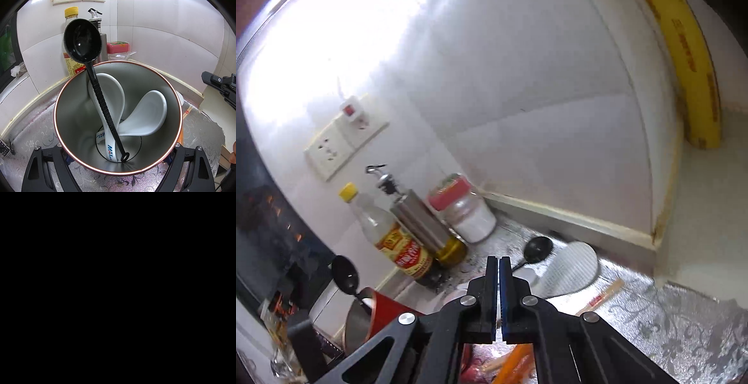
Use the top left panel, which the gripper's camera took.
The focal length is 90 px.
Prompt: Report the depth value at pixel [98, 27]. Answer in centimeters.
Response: 17.7 cm

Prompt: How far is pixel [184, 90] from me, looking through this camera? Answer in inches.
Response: 9.7 in

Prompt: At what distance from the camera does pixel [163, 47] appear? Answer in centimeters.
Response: 22.8 cm

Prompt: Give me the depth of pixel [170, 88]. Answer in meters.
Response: 0.091 m

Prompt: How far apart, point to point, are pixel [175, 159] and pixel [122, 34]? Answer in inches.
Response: 15.4 in

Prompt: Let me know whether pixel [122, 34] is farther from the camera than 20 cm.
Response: yes

